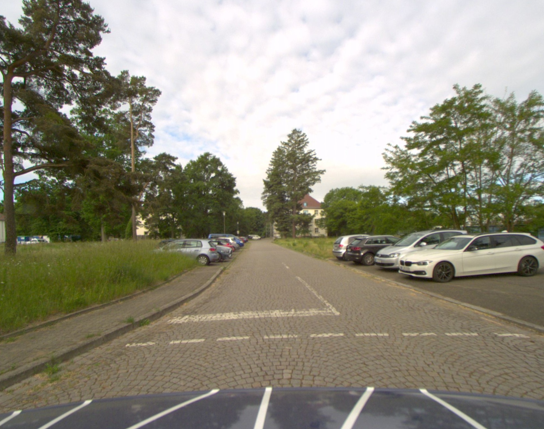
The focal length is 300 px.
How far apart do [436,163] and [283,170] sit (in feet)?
198

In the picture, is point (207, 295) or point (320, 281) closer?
point (207, 295)

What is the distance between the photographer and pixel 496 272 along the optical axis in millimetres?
9200

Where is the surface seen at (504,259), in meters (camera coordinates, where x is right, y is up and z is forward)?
(7.13, -1.41, 9.25)

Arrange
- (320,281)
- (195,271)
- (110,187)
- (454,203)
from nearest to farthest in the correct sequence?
(320,281) → (195,271) → (110,187) → (454,203)

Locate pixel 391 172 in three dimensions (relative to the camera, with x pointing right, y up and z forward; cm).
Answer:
(722, 250, 1866)

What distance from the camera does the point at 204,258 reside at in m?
15.8

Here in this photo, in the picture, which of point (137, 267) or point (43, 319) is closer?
point (43, 319)

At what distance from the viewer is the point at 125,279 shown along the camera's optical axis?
7.96 m

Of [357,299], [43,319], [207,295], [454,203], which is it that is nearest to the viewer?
[43,319]

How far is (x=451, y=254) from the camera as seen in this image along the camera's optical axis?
9.50 metres

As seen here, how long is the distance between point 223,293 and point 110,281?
123 inches

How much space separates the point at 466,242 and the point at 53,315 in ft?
37.4

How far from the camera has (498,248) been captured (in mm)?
9362

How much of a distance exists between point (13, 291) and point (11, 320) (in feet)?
5.10

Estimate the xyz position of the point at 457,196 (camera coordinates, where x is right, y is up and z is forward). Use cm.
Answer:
(1191, 112, 1968)

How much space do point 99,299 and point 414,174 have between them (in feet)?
64.9

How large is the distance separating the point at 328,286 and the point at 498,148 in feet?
55.2

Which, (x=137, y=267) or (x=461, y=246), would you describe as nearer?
(x=137, y=267)

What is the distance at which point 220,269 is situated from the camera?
1452 centimetres

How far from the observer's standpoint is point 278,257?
2194cm

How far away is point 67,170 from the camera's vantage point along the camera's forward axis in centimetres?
1861

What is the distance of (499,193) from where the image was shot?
52.1 feet
